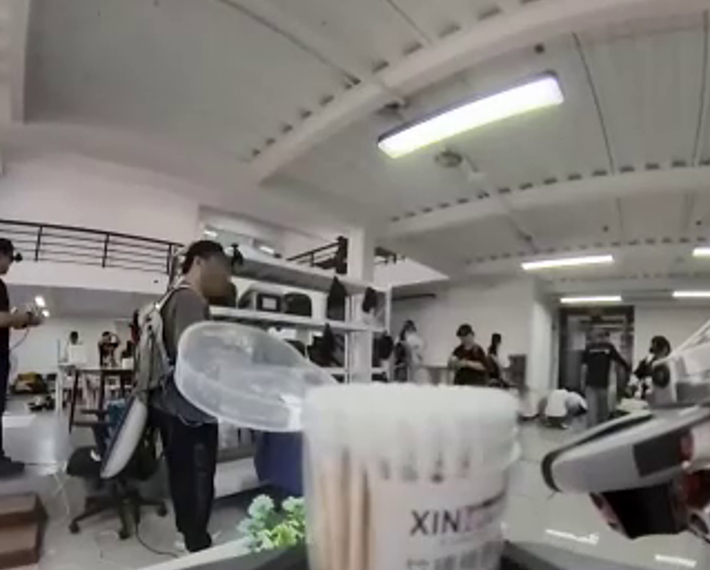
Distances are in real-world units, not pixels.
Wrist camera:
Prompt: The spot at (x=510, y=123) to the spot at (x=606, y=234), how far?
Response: about 8.8 feet

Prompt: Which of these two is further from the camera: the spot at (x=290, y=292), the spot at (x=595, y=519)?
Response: the spot at (x=290, y=292)

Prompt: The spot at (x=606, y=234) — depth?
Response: about 12.8 feet

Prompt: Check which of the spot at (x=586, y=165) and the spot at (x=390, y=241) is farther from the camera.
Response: the spot at (x=390, y=241)

